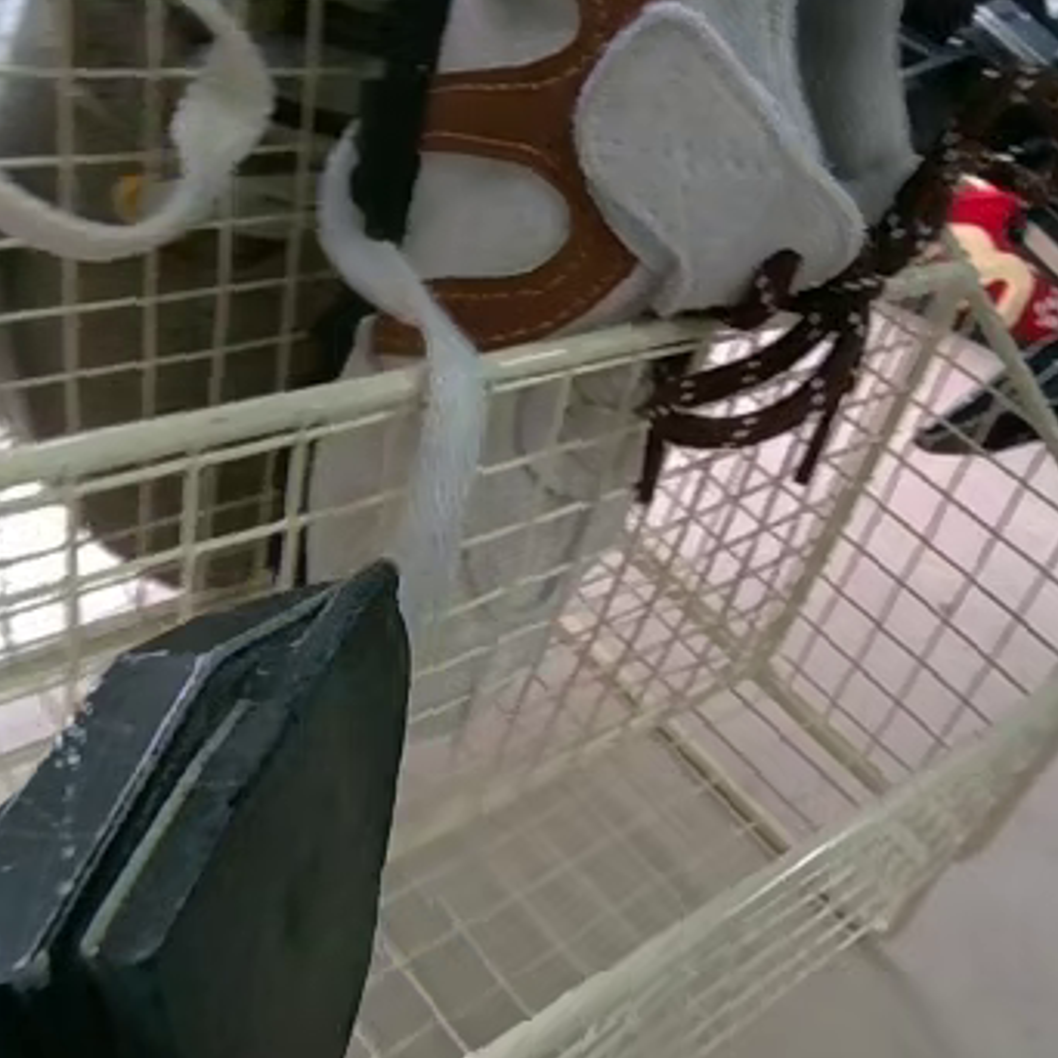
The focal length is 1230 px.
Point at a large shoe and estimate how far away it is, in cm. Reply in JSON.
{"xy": [663, 109], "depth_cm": 15.5}
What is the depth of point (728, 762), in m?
0.314
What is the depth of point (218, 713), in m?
0.070
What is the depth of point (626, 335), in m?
0.179
